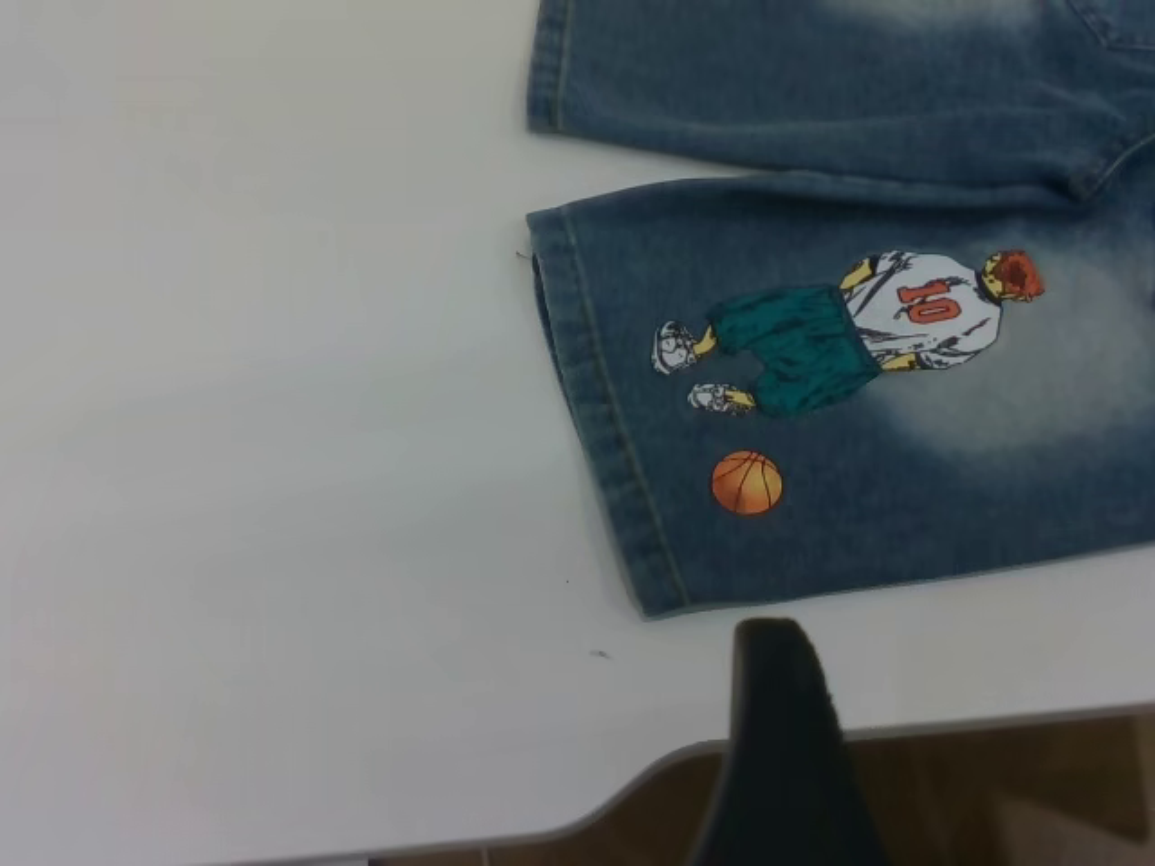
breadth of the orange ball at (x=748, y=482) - 2.7 cm
